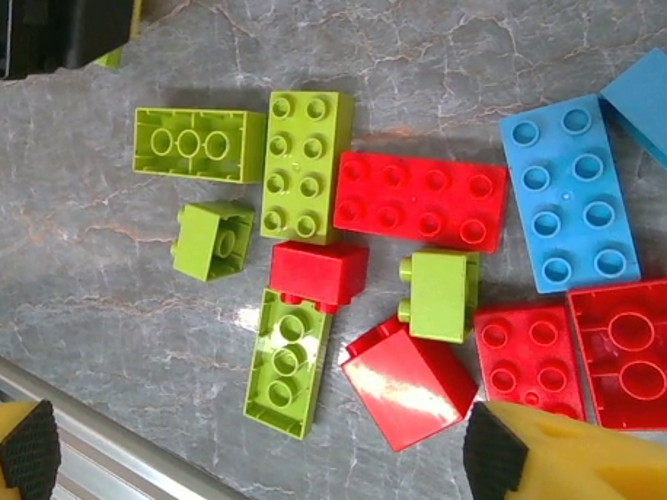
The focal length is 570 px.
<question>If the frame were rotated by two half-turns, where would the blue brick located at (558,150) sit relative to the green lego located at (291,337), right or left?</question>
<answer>right</answer>
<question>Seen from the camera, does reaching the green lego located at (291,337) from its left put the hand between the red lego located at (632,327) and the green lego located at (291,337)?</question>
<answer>no</answer>
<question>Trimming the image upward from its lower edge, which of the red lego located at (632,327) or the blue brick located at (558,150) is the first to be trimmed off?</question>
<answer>the red lego</answer>
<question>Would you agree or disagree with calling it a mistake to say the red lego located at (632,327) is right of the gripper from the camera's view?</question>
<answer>disagree</answer>
